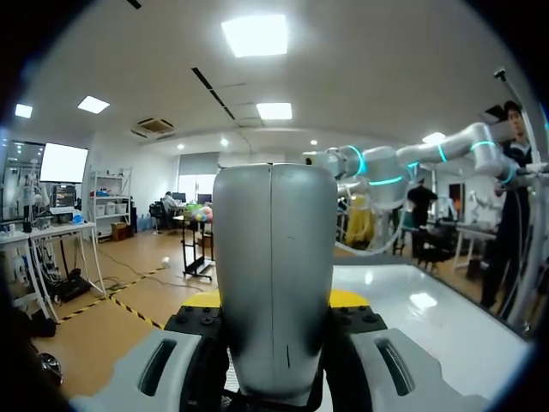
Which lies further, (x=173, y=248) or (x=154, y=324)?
(x=173, y=248)

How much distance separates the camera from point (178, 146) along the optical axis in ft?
14.163

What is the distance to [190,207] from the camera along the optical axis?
82.32 inches

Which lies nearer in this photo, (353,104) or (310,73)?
(310,73)

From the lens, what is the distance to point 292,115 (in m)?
3.103

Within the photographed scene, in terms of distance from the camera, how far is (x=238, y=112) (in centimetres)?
298.5

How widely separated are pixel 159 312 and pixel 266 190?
5.689ft

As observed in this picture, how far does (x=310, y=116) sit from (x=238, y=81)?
1605mm

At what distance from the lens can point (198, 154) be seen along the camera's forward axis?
5.003 metres

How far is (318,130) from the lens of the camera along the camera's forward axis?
3.611m

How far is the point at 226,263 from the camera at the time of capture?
2.75 inches

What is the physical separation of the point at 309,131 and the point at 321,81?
1.746 m

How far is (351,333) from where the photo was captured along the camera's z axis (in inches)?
2.16

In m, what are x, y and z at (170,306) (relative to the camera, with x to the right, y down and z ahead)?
(-0.995, 0.865, 1.287)

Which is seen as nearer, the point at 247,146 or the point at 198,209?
the point at 198,209

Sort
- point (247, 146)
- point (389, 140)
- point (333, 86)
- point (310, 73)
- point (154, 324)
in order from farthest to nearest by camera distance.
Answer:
point (247, 146) > point (389, 140) > point (333, 86) > point (310, 73) > point (154, 324)

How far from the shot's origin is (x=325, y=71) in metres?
1.738

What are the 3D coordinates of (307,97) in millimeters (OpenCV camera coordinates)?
(456, -1826, 2439)

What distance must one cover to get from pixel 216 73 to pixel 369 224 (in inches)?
140.29

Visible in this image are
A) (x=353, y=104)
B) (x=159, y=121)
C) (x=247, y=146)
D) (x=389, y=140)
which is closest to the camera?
(x=353, y=104)

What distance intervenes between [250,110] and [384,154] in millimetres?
3154

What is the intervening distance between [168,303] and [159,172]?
4.631 metres

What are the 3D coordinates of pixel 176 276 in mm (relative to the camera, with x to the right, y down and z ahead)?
(-1289, 807, 1926)
